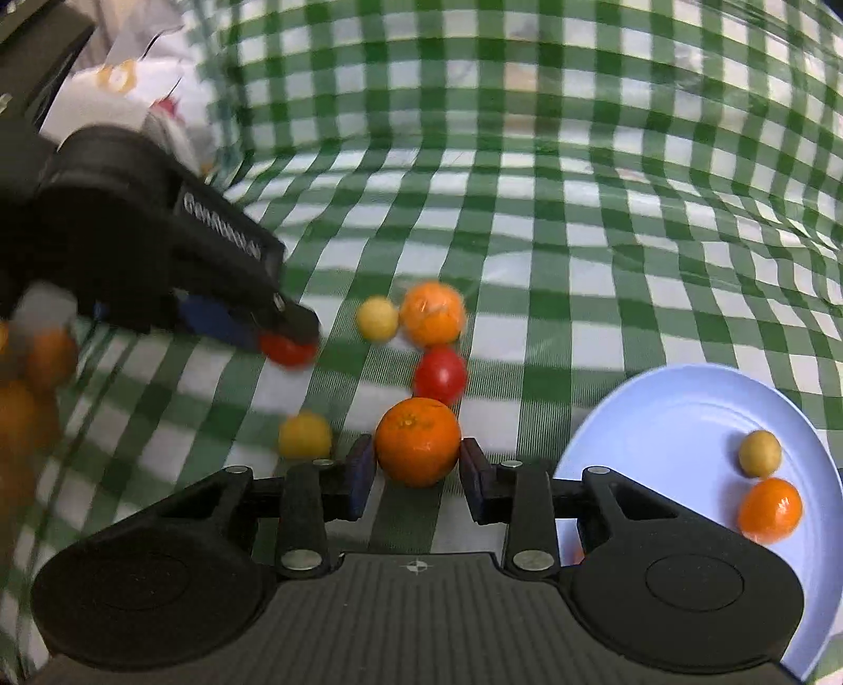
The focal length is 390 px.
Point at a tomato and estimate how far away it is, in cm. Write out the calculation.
Position in the image: (440, 377)
Endpoints: (416, 367), (467, 381)
Size in the image = √((467 − 416)² + (381 − 367)²) = 53 px
Real size ≈ 2.6 cm
Distance = focal length × real size / size in the image = 390 × 2.6 / 53 = 19.1 cm
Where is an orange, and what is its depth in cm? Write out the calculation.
Position in the image: (417, 436)
Endpoints: (409, 485), (425, 398)
Size in the image = √((425 − 409)² + (485 − 398)²) = 88 px
Real size ≈ 3.2 cm
Distance = focal length × real size / size in the image = 390 × 3.2 / 88 = 14.2 cm
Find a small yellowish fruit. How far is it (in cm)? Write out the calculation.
Position in the image: (375, 315)
Endpoints: (377, 296), (377, 342)
Size in the image = 342 − 296 = 46 px
Real size ≈ 2.8 cm
Distance = focal length × real size / size in the image = 390 × 2.8 / 46 = 23.7 cm
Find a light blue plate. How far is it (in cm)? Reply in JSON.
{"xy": [672, 429], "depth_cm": 17.7}
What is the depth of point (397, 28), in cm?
30.5
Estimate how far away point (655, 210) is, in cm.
29.3
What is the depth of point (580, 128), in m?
0.34
